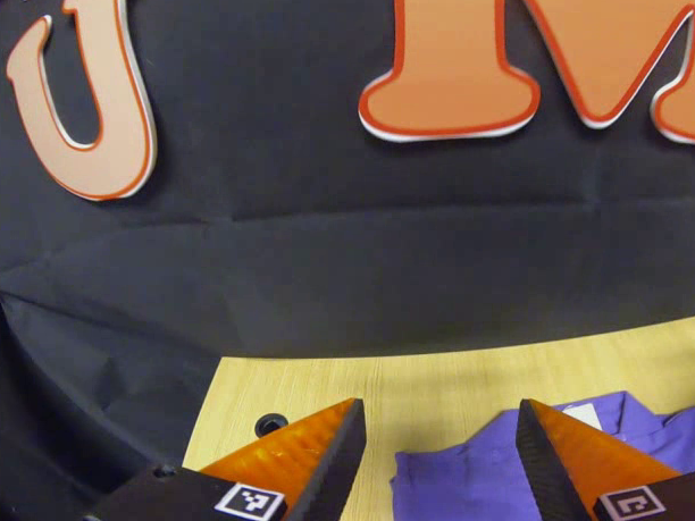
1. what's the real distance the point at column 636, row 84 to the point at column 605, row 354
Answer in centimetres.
42.4 cm
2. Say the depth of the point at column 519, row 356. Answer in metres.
0.450 m
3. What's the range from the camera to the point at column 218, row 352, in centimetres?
53.9 cm
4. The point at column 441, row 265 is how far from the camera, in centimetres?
32.5 cm
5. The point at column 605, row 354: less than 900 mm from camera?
yes
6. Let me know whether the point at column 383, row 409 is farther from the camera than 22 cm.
yes
